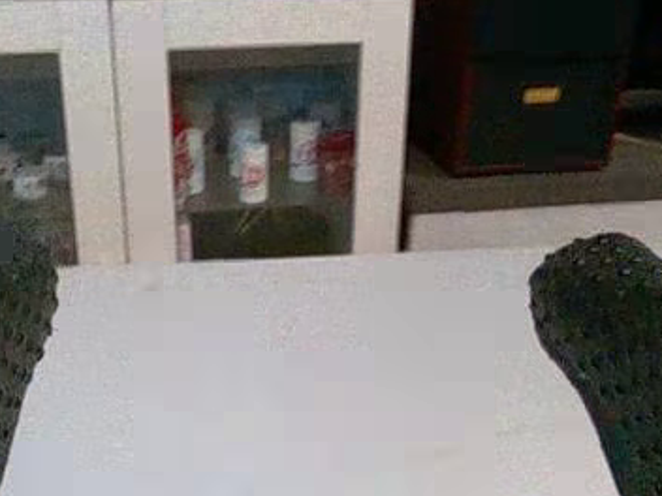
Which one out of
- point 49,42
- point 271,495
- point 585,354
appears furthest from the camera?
point 49,42

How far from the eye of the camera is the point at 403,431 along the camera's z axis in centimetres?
36.5

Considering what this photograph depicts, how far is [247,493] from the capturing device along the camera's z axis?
32.2 centimetres

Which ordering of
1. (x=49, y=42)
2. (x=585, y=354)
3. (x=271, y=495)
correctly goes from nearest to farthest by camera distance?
(x=585, y=354) < (x=271, y=495) < (x=49, y=42)

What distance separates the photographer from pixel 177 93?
0.923 metres

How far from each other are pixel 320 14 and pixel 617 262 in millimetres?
838

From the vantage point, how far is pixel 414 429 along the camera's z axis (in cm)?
36.5

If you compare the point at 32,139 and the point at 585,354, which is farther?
the point at 32,139

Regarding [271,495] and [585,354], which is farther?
[271,495]

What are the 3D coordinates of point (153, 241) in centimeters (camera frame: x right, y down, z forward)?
(-22.6, -0.9, 94.8)

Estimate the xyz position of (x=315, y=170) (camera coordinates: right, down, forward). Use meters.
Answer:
(-0.024, -0.108, 1.038)

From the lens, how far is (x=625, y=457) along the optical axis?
0.095 meters

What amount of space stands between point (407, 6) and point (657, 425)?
2.869 ft

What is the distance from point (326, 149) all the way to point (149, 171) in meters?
0.244

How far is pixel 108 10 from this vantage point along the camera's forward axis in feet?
2.725

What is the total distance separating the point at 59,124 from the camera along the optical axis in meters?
0.889

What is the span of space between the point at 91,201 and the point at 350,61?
1.192 feet

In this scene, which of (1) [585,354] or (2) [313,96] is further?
(2) [313,96]

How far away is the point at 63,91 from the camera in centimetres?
85.5

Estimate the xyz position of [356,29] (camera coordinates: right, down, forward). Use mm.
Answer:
(29, -263, 902)

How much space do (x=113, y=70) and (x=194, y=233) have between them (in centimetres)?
24.3

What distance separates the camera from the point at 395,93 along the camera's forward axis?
0.943m

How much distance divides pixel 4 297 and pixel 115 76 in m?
0.831
